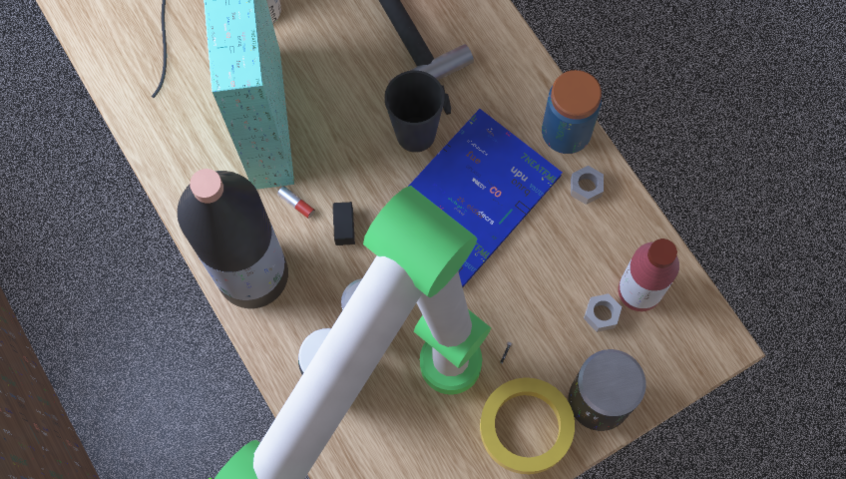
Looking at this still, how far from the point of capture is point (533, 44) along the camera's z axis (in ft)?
5.045

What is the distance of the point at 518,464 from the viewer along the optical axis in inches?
52.97

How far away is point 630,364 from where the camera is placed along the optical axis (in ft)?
4.241

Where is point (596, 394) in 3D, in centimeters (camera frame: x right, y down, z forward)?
(18.8, 16.8, 128.3)

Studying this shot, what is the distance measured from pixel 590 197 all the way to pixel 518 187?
0.292ft

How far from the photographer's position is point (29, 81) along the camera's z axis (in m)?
2.223

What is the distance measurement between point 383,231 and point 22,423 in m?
1.051

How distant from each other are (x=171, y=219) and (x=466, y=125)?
1.269 feet

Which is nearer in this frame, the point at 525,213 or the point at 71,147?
the point at 525,213

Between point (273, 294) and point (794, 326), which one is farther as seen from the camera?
point (794, 326)

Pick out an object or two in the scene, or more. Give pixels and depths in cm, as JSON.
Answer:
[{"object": "block", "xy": [343, 224], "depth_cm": 143.5}]

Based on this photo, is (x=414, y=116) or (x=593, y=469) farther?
(x=593, y=469)

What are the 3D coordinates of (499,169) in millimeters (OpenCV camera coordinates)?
(95, -88, 1472)

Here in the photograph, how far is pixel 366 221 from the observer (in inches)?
57.65

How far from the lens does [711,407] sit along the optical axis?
2.018 m

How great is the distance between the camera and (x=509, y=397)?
137.8 centimetres

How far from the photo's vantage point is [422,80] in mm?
1419

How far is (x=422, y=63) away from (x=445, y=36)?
6.3 centimetres
